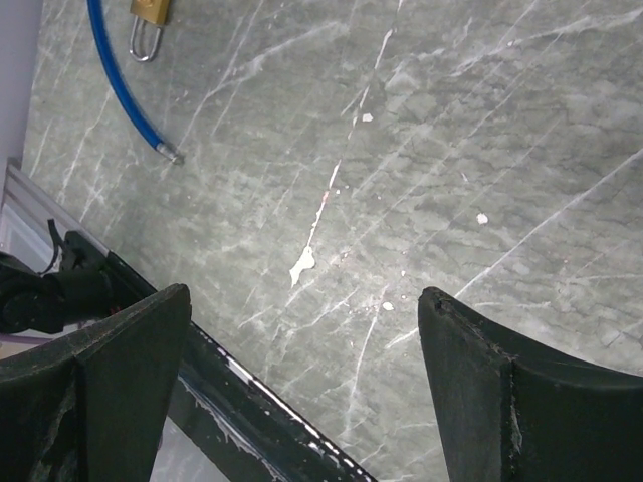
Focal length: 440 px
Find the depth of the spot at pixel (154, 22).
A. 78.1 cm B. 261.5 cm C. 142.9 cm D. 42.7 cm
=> D
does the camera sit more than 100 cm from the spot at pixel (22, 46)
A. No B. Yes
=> A
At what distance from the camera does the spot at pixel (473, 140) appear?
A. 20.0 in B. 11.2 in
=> B
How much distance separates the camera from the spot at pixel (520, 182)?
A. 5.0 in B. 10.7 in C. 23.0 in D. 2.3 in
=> B
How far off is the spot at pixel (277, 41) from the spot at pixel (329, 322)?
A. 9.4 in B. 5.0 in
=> A
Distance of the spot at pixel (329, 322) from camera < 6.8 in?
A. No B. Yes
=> A
